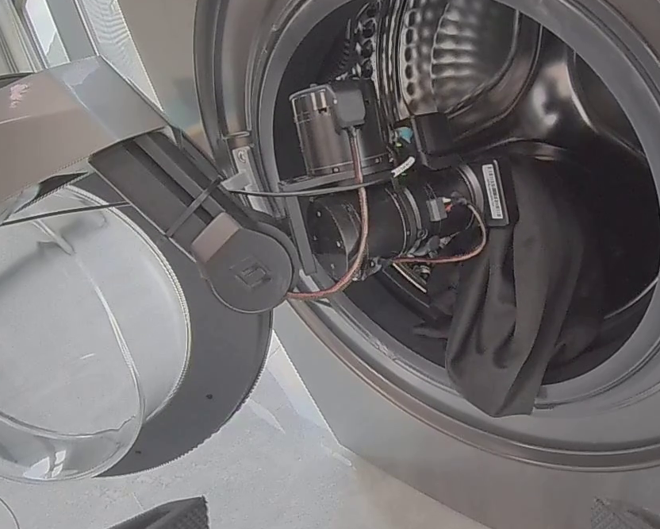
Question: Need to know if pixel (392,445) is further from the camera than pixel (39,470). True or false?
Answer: true

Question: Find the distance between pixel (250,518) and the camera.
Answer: ~61.7 cm

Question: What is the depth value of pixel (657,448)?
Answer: ~20.6 cm

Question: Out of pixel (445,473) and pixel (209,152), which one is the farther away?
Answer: pixel (445,473)

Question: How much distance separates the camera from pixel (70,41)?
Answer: ~199.3 cm

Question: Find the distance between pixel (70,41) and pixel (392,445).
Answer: ~260.5 cm

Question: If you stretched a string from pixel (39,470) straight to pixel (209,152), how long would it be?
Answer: ~33.4 cm

